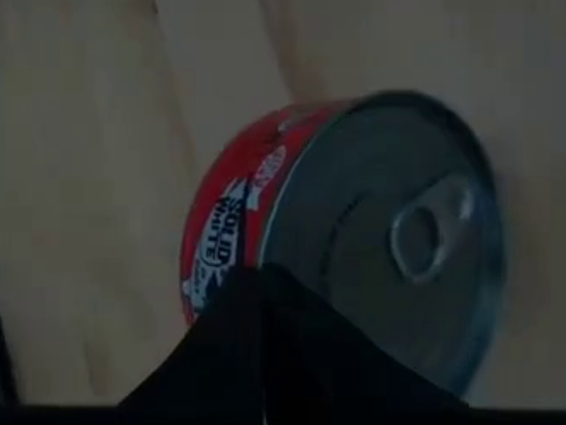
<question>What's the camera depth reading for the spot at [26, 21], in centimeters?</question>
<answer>28.2 cm</answer>
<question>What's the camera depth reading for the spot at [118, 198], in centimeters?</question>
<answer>25.8 cm</answer>
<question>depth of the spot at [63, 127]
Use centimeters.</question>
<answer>27.2 cm</answer>
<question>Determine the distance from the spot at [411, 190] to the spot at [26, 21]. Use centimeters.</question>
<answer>24.0 cm</answer>
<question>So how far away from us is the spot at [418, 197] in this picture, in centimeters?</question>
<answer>14.9 cm</answer>
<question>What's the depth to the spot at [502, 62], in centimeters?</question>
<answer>19.0 cm</answer>
